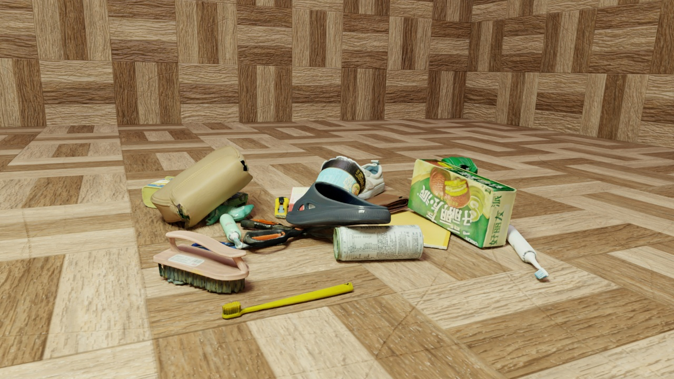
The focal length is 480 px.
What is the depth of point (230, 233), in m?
0.859
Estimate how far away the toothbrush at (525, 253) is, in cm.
84.5
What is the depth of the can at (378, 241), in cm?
81.8
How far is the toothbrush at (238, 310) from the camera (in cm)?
65.7
